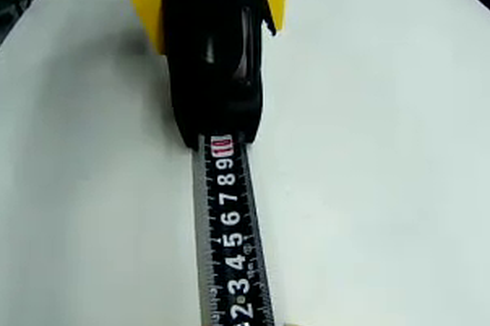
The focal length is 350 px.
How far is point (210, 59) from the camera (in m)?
0.143
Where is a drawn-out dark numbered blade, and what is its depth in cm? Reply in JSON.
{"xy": [236, 273], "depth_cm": 13.0}
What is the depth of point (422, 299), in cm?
12.6
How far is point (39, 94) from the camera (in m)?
0.215
